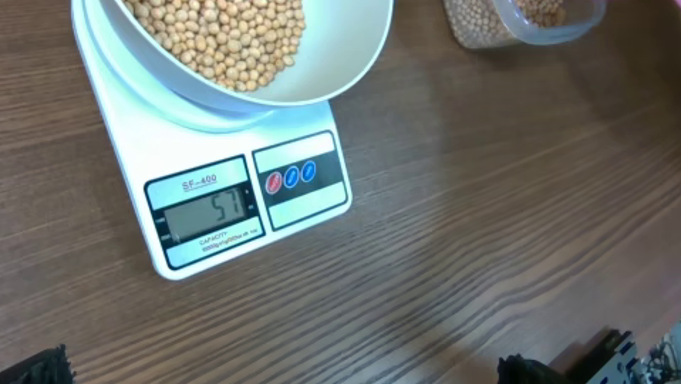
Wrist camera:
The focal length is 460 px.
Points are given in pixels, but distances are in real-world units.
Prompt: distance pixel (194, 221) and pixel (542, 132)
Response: 40.3 cm.

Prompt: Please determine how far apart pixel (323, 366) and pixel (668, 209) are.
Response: 58.2 cm.

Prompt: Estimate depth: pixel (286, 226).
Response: 31.3 cm.

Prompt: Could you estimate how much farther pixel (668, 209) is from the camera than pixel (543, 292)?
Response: 18.1 cm.

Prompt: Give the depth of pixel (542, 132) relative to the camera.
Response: 52.3 cm.

